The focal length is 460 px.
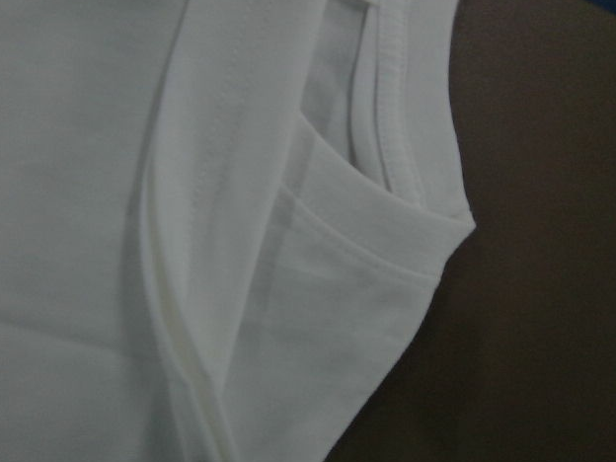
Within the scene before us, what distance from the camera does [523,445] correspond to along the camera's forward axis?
16.3 centimetres

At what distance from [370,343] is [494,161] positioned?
0.253ft

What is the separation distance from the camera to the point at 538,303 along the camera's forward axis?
164 millimetres

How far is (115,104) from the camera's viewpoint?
13.6cm

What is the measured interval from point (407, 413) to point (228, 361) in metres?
0.063

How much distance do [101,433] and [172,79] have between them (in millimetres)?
108

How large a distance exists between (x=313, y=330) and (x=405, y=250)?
40 mm

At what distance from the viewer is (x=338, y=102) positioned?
5.91 inches

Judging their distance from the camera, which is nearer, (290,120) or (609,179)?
(290,120)

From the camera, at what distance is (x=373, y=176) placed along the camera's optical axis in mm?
151

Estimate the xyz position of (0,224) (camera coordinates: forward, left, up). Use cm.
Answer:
(13.1, 8.8, 0.2)

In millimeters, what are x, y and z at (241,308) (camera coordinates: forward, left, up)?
(143, 21, -24)

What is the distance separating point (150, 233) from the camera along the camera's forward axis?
137 millimetres

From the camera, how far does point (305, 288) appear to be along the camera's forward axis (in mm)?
146

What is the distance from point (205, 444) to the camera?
0.460ft

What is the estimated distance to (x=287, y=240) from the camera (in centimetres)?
14.5

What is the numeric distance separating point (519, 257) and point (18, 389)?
0.166 meters

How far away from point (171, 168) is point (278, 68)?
1.82 inches

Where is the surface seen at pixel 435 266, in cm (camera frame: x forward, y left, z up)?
(15.4, -4.3, -1.2)

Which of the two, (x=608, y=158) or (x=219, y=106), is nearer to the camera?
(x=219, y=106)
